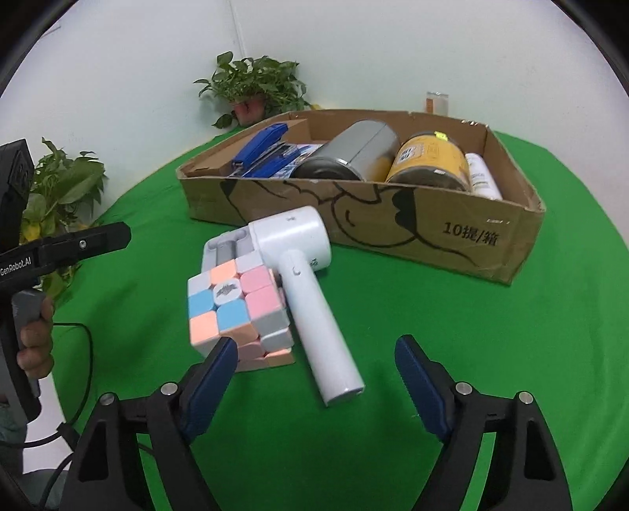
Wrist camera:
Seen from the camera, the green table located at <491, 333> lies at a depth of 13.4 cm.
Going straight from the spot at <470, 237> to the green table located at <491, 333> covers 7.3 cm.
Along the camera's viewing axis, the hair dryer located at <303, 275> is 15.7 cm out.
